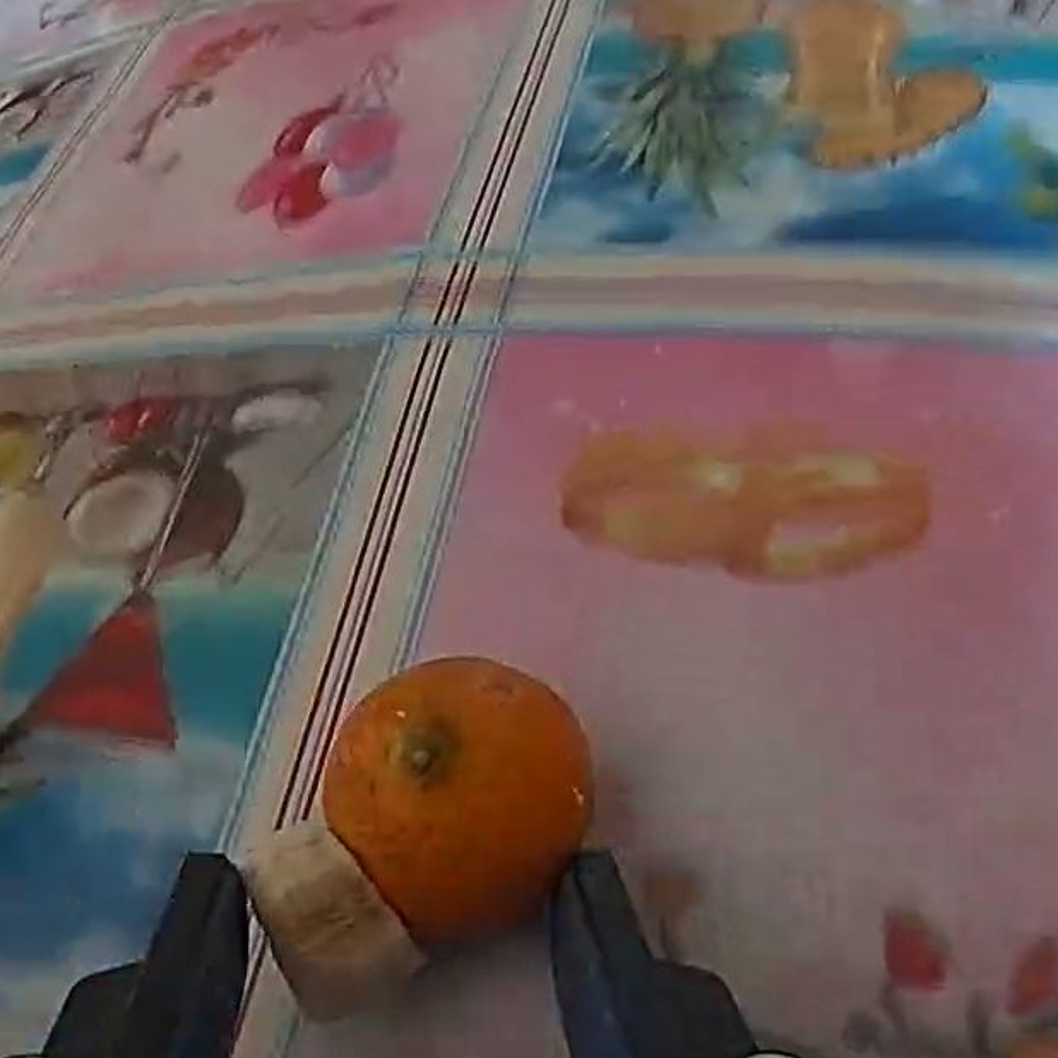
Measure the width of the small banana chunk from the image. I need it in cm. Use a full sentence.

The small banana chunk is roughly 1.3 centimetres across.

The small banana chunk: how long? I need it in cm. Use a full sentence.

Measured along its longest side, the small banana chunk is about 2.2 centimetres.

